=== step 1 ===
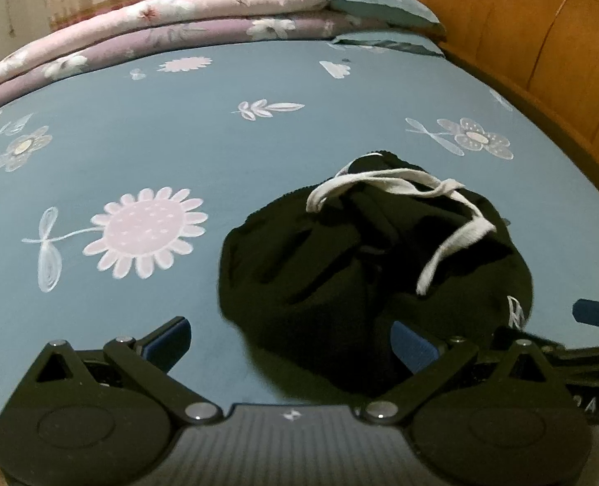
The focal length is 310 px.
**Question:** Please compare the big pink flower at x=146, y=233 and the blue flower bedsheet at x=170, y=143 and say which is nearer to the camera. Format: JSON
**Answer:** {"answer": "big pink flower"}

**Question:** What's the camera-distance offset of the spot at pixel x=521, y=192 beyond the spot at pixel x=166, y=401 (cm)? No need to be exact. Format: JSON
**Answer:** {"answer_cm": 34}

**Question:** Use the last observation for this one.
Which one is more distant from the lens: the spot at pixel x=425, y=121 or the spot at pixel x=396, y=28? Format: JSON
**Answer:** {"answer": "spot at pixel x=396, y=28"}

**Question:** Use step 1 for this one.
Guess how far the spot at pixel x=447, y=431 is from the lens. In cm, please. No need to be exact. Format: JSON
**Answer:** {"answer_cm": 5}

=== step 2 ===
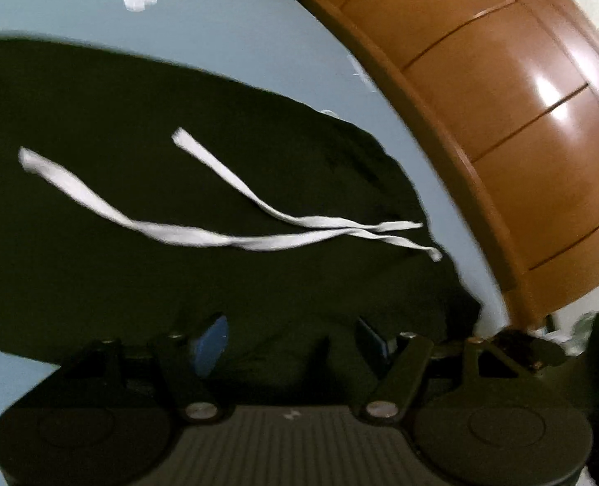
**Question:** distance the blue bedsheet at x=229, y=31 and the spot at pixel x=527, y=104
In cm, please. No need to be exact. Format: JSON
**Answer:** {"answer_cm": 58}

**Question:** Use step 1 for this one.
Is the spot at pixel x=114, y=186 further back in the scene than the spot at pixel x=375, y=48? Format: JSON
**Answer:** {"answer": false}

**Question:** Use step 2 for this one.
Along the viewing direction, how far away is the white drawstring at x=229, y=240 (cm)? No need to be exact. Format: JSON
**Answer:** {"answer_cm": 18}

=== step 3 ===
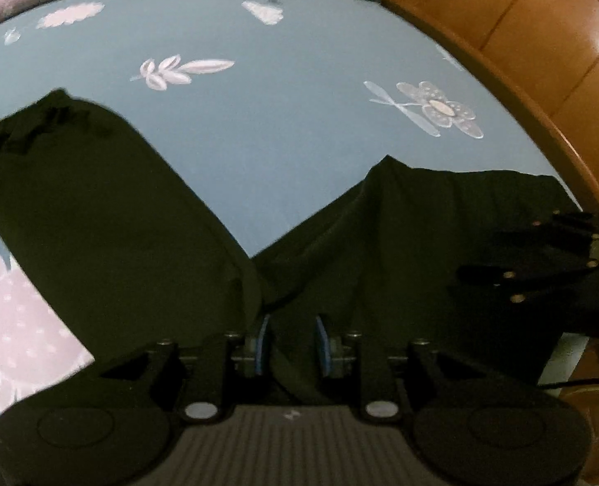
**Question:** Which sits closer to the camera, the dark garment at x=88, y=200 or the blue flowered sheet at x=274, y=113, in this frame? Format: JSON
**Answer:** {"answer": "dark garment"}

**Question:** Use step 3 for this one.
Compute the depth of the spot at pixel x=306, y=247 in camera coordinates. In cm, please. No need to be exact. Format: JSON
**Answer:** {"answer_cm": 19}

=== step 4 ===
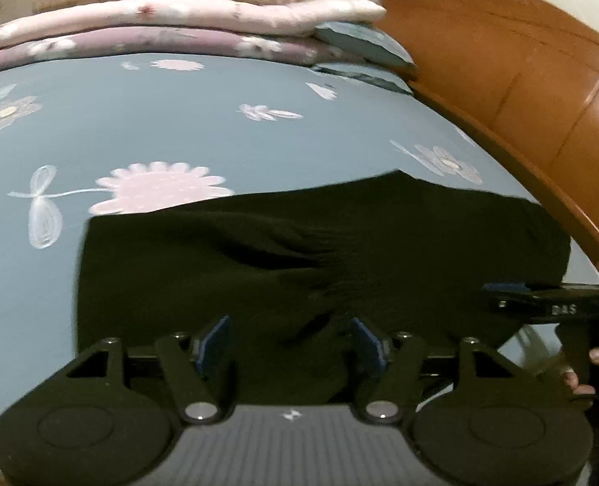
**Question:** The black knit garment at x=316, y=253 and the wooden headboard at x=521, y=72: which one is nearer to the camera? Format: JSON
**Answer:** {"answer": "black knit garment"}

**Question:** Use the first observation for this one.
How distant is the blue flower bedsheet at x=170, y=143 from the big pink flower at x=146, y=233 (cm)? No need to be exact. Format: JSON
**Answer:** {"answer_cm": 19}

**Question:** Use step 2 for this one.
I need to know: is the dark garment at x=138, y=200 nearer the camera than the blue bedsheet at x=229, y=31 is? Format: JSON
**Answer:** {"answer": true}

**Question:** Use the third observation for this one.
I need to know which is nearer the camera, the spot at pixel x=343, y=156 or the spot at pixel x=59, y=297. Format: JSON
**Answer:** {"answer": "spot at pixel x=59, y=297"}

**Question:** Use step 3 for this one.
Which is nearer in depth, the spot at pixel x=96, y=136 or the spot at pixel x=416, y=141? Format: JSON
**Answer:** {"answer": "spot at pixel x=96, y=136"}

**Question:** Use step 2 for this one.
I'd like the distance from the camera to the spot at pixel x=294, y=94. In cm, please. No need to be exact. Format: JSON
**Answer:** {"answer_cm": 36}

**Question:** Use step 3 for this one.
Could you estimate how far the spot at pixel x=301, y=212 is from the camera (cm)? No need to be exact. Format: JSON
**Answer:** {"answer_cm": 24}

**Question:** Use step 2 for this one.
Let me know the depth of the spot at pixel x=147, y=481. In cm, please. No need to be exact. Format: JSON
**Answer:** {"answer_cm": 4}

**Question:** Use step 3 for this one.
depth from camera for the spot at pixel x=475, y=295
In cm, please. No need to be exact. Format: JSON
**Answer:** {"answer_cm": 23}

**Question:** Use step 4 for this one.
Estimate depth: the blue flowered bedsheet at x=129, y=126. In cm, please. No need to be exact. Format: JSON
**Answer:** {"answer_cm": 39}

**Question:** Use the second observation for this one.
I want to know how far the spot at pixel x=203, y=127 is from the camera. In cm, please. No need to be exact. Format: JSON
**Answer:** {"answer_cm": 21}

